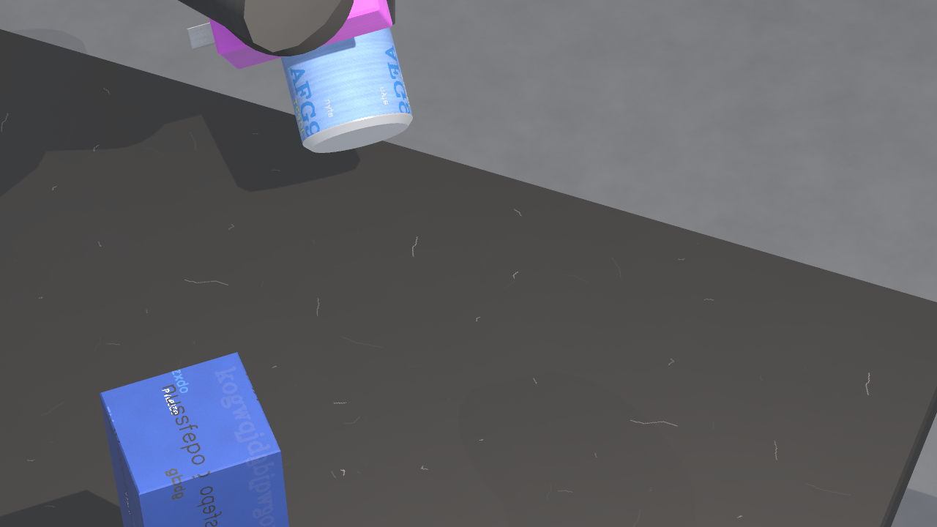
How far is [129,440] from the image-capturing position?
4.260 ft

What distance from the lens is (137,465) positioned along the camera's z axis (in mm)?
1288

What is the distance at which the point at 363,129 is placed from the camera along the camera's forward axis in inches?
60.30

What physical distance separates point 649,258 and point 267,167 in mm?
254

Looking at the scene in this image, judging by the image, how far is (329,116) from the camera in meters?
1.525

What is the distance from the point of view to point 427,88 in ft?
8.763

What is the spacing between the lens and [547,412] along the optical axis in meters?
1.559

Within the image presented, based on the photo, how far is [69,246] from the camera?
65.22 inches

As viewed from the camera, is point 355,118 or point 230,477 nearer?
point 230,477

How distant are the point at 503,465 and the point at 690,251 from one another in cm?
20.4

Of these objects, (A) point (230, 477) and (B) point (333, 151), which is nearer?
(A) point (230, 477)

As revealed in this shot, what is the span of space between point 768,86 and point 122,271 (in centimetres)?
115.8

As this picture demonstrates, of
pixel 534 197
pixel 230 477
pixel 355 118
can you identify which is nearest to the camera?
pixel 230 477

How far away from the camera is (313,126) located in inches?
60.32

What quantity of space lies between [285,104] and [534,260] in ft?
3.455

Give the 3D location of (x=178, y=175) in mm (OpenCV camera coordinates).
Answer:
(-184, -56, 1698)

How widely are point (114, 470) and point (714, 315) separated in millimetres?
418

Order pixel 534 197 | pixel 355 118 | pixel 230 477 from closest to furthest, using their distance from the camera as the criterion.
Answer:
1. pixel 230 477
2. pixel 355 118
3. pixel 534 197

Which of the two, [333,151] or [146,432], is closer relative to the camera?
[146,432]

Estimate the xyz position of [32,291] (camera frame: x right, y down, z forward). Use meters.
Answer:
(-0.266, 0.017, 1.631)

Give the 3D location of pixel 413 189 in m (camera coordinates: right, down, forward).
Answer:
(-0.035, -0.046, 1.685)

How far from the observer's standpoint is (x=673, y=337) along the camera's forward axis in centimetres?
159.7

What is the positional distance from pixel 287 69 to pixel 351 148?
0.065m
